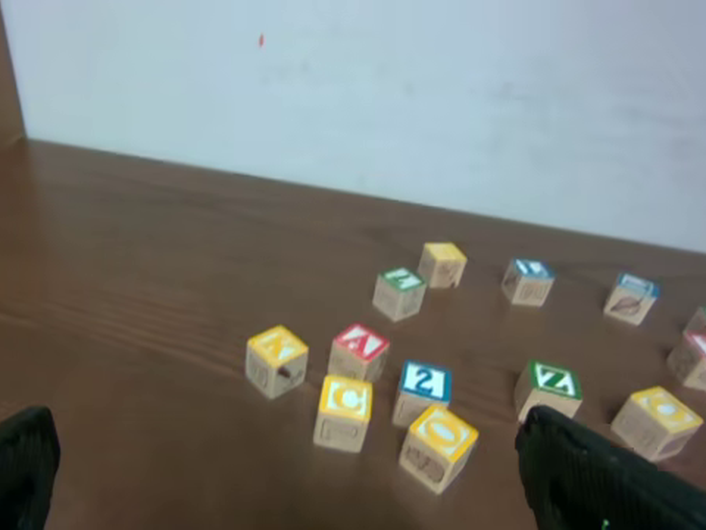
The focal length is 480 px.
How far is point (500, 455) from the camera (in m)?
0.29
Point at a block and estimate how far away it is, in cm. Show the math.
Pixel: (443, 436)
Endpoints: (415, 477), (456, 418)
Apparent span = √((456 − 415)² + (477 − 418)²) = 72 px
True span ≈ 4.1 cm
Depth = focal length × true span ÷ apparent span = 480 × 4.1 ÷ 72 = 27.3 cm
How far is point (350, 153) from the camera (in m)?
0.60
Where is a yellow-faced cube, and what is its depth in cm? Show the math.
Pixel: (443, 262)
Endpoints: (419, 265), (464, 265)
Apparent span = 464 − 419 = 45 px
True span ≈ 3.9 cm
Depth = focal length × true span ÷ apparent span = 480 × 3.9 ÷ 45 = 41.6 cm
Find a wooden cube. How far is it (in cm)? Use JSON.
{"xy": [655, 424], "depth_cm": 28.7}
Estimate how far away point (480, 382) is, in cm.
34.3
